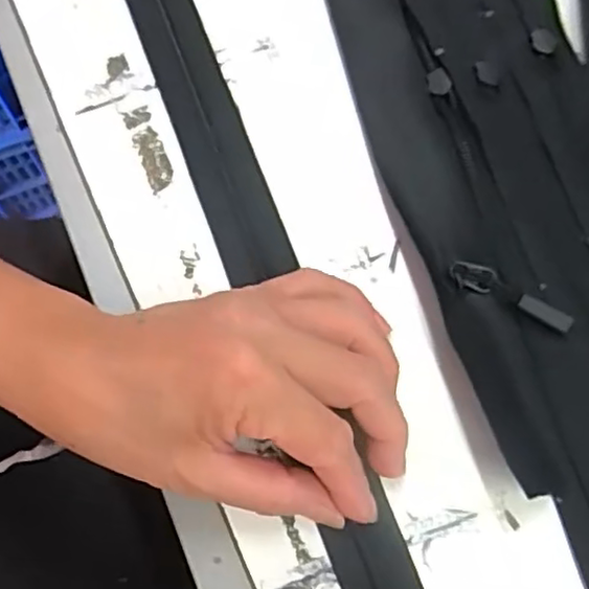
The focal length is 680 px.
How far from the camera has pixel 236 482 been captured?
0.242 metres

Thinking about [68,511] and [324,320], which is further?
[68,511]

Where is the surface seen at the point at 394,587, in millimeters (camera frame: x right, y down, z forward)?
(40, 117, 264)

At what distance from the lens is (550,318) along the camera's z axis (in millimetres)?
290

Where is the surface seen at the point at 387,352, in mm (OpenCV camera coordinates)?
(35, 22, 259)

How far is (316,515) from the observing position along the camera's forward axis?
10.13 inches

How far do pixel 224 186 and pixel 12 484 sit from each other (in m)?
0.238

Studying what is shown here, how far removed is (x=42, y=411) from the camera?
0.241 metres

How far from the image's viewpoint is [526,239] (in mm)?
303

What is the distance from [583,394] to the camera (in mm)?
286

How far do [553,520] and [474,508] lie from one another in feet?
0.104

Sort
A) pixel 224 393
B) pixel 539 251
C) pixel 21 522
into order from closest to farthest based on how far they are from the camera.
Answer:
pixel 224 393 < pixel 539 251 < pixel 21 522

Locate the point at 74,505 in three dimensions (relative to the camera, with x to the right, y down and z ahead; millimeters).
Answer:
(-133, 128, 396)

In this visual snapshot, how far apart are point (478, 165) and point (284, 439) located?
15.5 centimetres

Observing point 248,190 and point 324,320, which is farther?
point 248,190

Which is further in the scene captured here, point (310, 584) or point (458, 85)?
point (458, 85)

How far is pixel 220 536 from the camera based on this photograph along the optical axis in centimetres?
27.2

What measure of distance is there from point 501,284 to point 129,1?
0.216 m

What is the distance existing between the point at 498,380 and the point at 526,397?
1.4 centimetres

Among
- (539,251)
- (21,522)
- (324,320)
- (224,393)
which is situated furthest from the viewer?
(21,522)

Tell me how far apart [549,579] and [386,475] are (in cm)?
7.7

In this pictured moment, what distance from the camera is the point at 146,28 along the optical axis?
330 millimetres

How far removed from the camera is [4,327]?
0.246m
